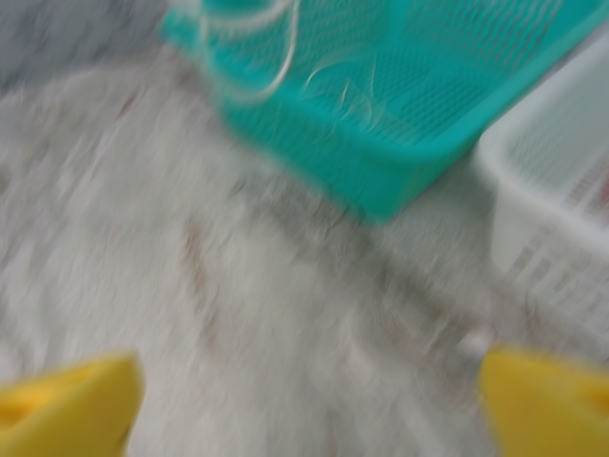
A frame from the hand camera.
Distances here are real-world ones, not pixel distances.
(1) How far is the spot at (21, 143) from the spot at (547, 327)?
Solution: Approx. 47.4 centimeters.
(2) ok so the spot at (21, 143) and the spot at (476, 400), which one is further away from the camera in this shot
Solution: The spot at (21, 143).
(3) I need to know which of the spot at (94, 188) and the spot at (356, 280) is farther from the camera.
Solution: The spot at (94, 188).
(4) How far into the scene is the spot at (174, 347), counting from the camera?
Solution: Approx. 22.9 centimeters.
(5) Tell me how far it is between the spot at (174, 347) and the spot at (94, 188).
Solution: Approx. 17.4 centimeters.
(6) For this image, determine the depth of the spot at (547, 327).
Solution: Approx. 24.0 centimeters.
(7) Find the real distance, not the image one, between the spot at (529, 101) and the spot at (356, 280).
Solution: Approx. 15.5 centimeters.
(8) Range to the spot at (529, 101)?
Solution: Approx. 22.0 centimeters.
